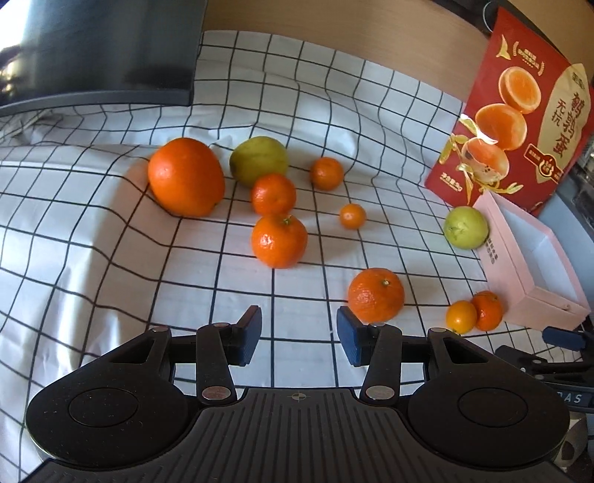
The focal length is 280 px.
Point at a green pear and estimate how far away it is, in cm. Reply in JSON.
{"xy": [258, 160], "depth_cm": 27.4}
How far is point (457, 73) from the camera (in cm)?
33.4
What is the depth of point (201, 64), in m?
0.293
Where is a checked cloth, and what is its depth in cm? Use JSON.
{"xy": [111, 260], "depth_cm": 18.8}
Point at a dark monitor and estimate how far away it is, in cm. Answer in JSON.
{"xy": [104, 52], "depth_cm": 18.8}
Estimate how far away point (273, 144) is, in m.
0.284
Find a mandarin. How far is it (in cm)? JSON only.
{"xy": [376, 295], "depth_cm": 20.5}
